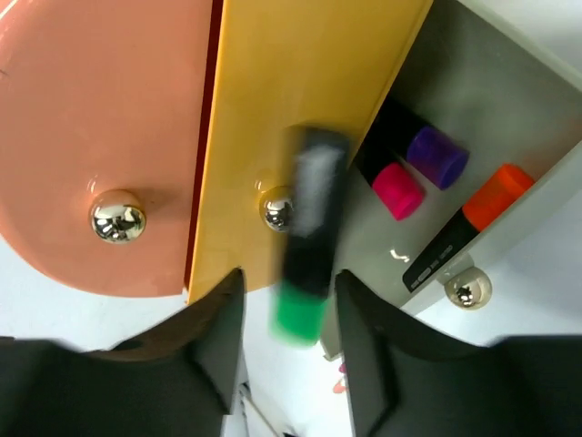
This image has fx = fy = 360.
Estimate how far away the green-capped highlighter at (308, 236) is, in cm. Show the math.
Actual size: about 2.3 cm
Edge pixels: (286, 233), (337, 240)
Size in pixels = sqrt((337 - 286)^2 + (240 - 233)^2) = 51 px
Distance = focal length * actual size / size in pixels = 360 * 2.3 / 51 = 16.2 cm
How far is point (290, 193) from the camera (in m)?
0.165
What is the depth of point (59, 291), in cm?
66.8
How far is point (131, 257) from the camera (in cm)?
19.1
